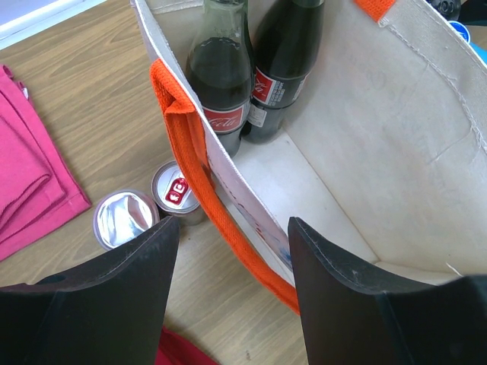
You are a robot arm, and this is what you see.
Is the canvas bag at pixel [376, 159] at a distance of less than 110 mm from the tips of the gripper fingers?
No.

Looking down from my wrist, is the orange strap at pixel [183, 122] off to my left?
Yes.

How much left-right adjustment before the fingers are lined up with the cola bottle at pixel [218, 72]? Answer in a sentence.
The left-right offset of the cola bottle at pixel [218, 72] with respect to the end effector is 13 mm to the left.

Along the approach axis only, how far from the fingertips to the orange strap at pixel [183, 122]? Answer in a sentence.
Moving straight along its axis, the tool tip reaches the level of the orange strap at pixel [183, 122] after 78 mm.

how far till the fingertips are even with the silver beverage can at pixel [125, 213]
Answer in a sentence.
Measured along the approach axis, the fingertips are short of the silver beverage can at pixel [125, 213] by 61 mm.

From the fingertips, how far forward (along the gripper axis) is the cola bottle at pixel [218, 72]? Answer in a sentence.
The along-axis distance from the fingertips to the cola bottle at pixel [218, 72] works out to 124 mm.

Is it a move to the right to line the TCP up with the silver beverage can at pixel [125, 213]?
No.

